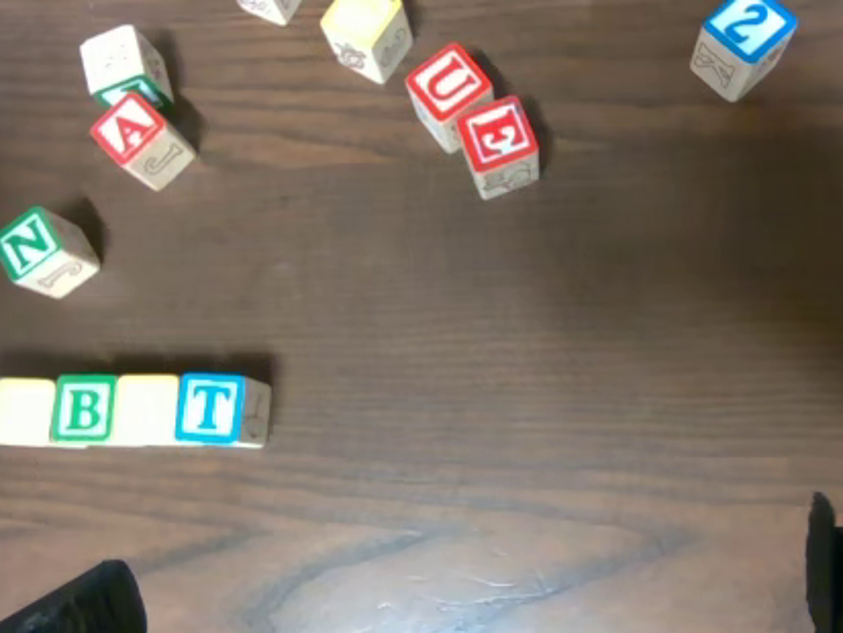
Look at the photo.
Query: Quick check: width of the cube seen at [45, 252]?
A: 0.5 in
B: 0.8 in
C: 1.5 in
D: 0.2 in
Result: C
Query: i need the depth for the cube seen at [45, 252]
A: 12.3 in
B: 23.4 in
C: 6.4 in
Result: A
